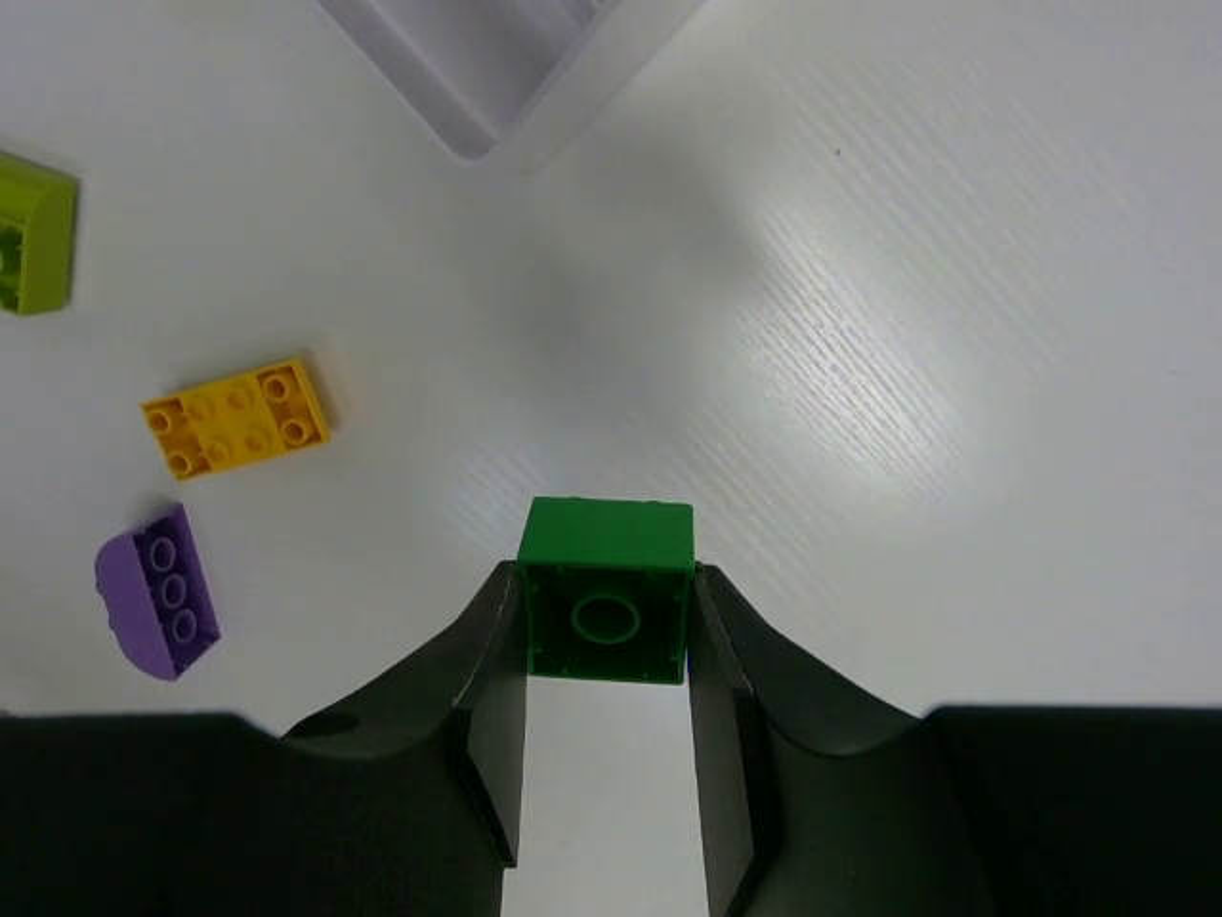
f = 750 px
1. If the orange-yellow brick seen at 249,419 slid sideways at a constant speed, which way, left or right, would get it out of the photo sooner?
left
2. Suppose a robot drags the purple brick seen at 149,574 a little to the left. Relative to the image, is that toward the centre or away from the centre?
away from the centre
